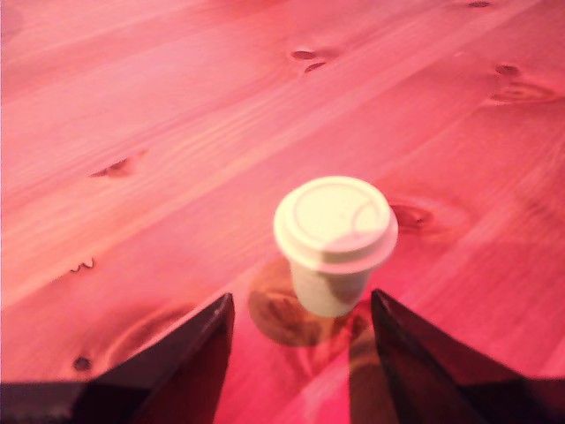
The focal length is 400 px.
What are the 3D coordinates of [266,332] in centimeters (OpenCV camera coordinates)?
(-0.6, 3.9, 13.4)

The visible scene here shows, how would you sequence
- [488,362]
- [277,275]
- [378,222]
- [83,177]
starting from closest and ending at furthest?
1. [488,362]
2. [378,222]
3. [277,275]
4. [83,177]

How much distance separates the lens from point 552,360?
0.127m

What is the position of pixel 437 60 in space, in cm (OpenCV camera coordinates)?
(9.7, -9.9, 25.5)

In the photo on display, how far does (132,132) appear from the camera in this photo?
20.7cm

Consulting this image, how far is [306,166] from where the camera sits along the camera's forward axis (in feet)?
0.621

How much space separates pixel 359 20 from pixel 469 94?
111 millimetres

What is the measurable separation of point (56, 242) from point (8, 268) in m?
0.018

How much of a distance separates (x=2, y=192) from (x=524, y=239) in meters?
0.223

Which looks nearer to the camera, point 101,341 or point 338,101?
point 101,341

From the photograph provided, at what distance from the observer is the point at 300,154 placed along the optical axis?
19.5 cm

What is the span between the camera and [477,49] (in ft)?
0.869

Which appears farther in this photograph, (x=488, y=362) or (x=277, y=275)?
(x=277, y=275)

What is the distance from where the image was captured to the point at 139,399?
6.8 centimetres

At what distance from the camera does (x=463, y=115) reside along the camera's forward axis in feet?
0.708

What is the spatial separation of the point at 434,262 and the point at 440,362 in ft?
0.250

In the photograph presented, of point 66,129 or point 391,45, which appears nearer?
point 66,129

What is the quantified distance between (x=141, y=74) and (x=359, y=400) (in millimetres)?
219

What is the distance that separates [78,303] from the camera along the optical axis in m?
0.142

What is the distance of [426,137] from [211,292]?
13.3 cm

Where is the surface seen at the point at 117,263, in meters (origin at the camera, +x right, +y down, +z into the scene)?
(-0.064, 0.018, 0.153)

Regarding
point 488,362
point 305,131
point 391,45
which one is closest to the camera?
point 488,362

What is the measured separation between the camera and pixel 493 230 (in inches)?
6.41
